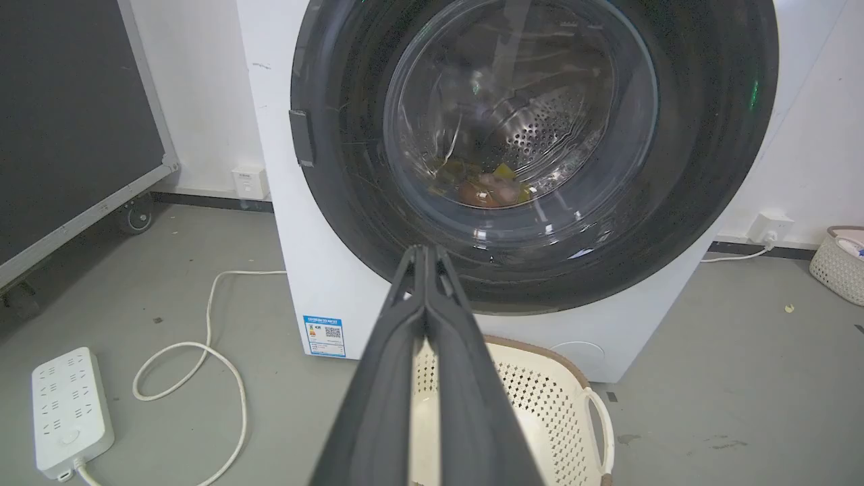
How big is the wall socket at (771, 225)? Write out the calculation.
Actual span ≈ 11.8 cm
Opposite edges: (761, 244), (780, 211)
Span in the image = sqrt((780 - 761)^2 + (244 - 211)^2) = 38 px
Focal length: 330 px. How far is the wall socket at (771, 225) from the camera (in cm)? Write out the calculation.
Depth = focal length * actual span / span in the image = 330 * 11.8 / 38 = 102.5 cm
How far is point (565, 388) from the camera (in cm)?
52.4
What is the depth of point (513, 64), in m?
0.372
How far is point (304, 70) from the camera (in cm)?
33.4
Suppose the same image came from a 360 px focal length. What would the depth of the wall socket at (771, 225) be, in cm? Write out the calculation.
Depth = focal length * actual span / span in the image = 360 * 11.8 / 38 = 111.8 cm
